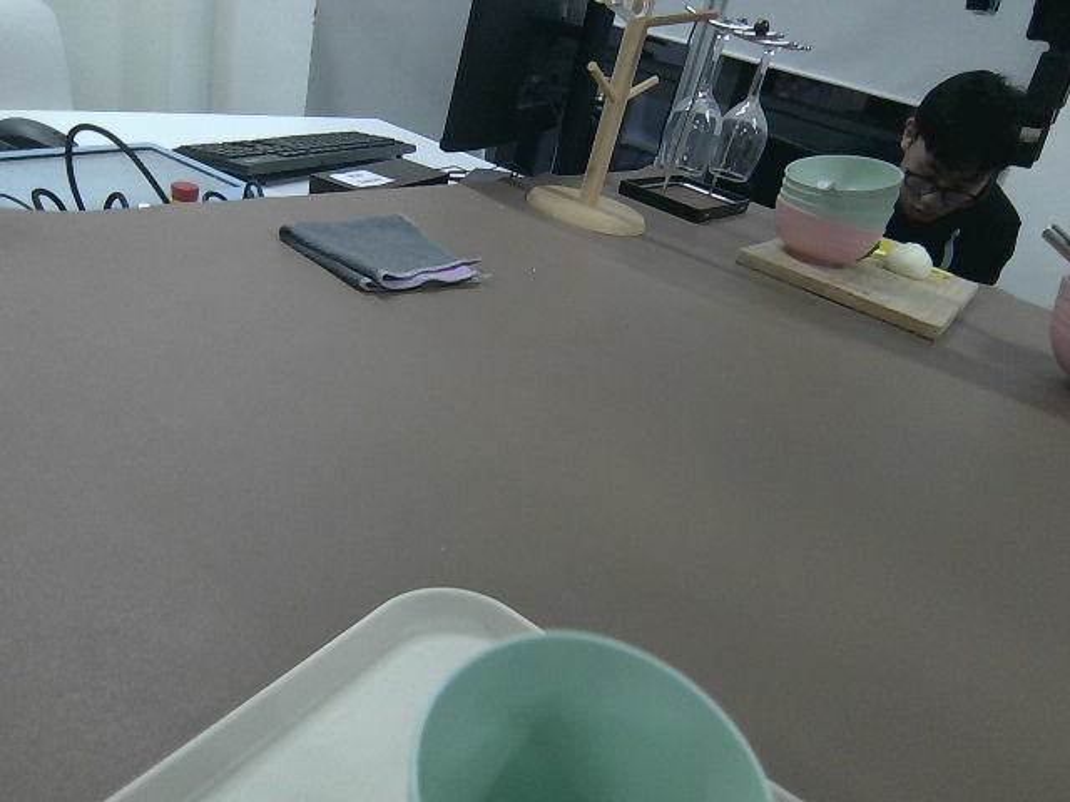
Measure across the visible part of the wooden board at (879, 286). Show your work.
Physical span: about 24.3 cm
Edges: (755, 245), (958, 313)
Span in pixels = sqrt((958 - 755)^2 + (313 - 245)^2) = 214 px
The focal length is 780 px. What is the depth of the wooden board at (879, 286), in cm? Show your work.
Distance = focal length * physical span / span in pixels = 780 * 24.3 / 214 = 88.6 cm
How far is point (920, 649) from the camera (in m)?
0.355
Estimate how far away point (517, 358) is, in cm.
53.2
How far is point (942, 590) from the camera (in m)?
0.403
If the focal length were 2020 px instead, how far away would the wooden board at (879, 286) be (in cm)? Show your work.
Distance = focal length * physical span / span in pixels = 2020 * 24.3 / 214 = 229.4 cm
